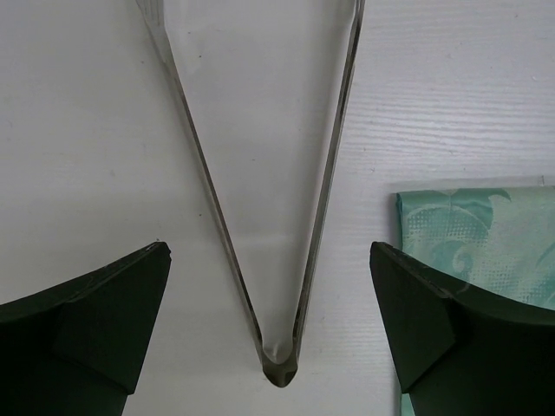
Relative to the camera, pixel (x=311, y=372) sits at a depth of 21.9 centimeters.
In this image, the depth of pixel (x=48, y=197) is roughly 21.4 centimeters.
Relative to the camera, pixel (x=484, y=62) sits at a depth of 19.8 centimeters.
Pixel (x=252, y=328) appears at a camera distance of 21.7 centimeters.
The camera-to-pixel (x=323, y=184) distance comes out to 20.7 centimeters.
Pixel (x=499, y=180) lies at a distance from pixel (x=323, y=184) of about 10.7 centimeters.
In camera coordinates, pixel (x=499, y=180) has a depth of 20.3 centimeters.
